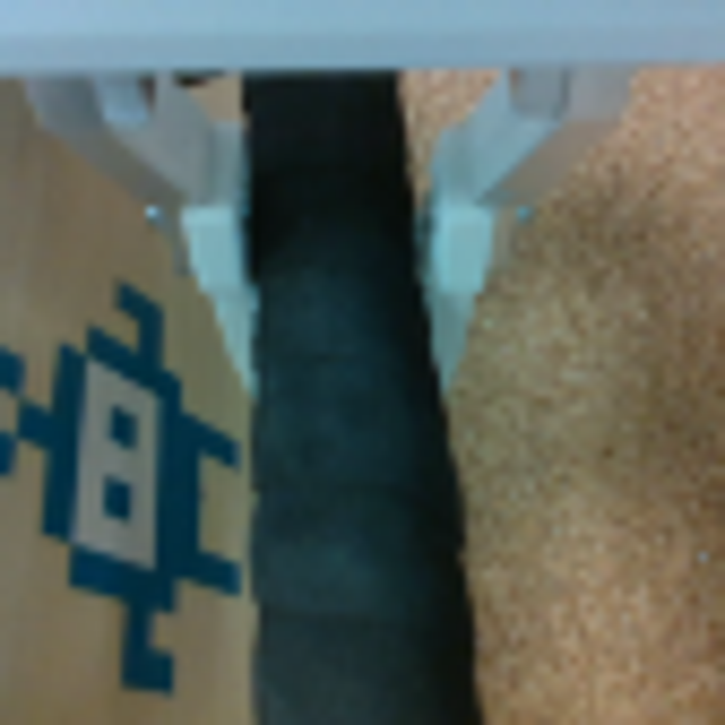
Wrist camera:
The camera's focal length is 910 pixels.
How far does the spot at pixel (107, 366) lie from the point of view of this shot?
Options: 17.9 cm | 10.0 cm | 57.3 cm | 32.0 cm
17.9 cm
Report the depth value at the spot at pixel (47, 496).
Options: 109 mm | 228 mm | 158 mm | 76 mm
158 mm
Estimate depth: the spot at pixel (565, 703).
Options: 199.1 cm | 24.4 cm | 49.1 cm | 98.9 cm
24.4 cm
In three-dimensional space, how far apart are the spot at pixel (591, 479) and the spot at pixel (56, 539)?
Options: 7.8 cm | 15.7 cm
15.7 cm
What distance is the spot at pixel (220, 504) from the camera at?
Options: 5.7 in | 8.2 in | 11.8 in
8.2 in
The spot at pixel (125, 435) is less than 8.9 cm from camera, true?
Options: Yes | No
No
